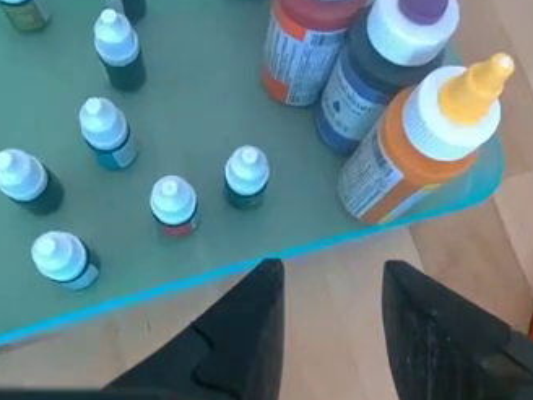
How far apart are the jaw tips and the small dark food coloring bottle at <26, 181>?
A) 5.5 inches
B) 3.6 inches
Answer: A
